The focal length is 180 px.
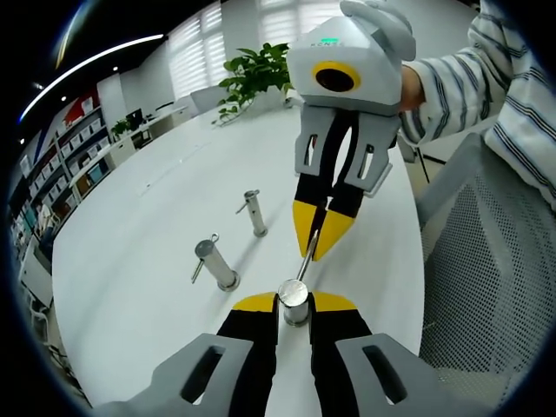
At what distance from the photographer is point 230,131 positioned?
591 millimetres

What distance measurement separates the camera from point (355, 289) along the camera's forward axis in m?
0.171

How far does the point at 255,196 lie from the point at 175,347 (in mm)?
195

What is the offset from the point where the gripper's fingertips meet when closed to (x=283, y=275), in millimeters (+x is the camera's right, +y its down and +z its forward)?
(-11, 11, 76)

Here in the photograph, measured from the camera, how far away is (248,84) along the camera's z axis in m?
0.661

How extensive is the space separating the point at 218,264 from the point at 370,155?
0.373 metres

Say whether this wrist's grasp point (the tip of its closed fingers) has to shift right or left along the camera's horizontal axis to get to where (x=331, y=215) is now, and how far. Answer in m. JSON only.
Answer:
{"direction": "right", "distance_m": 0.027}

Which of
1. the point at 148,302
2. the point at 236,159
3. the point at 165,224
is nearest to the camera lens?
the point at 148,302

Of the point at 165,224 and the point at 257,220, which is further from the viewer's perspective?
the point at 165,224

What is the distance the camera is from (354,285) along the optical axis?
17.5 cm

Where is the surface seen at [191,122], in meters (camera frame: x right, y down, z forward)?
(-0.614, -0.558, 0.921)

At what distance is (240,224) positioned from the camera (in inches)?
9.93

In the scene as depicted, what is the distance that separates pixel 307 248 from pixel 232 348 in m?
0.107

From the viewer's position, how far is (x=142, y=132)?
2590 mm

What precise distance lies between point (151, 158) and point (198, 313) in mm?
668

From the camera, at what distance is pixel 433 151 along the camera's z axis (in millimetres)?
1981

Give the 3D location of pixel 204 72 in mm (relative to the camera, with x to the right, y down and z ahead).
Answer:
(-1543, -2502, 2313)

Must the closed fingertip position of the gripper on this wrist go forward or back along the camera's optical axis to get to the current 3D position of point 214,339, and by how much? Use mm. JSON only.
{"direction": "back", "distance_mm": 62}

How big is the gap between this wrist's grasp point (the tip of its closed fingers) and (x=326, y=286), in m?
0.073

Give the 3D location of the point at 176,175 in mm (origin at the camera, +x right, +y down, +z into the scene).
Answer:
(-286, -93, 392)

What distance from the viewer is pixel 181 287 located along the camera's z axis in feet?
0.595

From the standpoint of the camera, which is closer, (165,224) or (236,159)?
(165,224)

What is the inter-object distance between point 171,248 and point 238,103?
70.0 cm

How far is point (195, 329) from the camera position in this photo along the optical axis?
0.145 m

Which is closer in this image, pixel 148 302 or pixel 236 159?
pixel 148 302

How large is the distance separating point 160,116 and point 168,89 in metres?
1.236

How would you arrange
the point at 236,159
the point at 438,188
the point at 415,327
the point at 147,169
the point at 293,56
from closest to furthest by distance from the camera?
the point at 293,56 < the point at 415,327 < the point at 438,188 < the point at 236,159 < the point at 147,169
